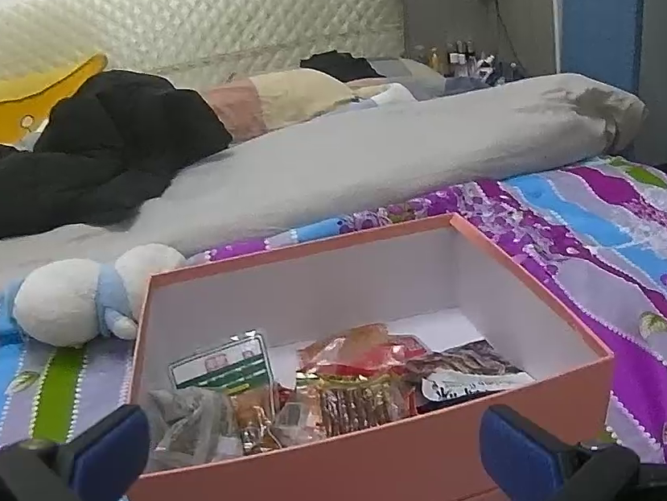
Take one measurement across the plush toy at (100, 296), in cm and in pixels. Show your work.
Actual span ≈ 9.1 cm
Edges: (94, 261), (108, 335)
Span in the image = sqrt((108 - 94)^2 + (335 - 261)^2) = 75 px
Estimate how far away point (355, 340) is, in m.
0.601
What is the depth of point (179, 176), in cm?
111.9
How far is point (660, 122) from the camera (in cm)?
218.8
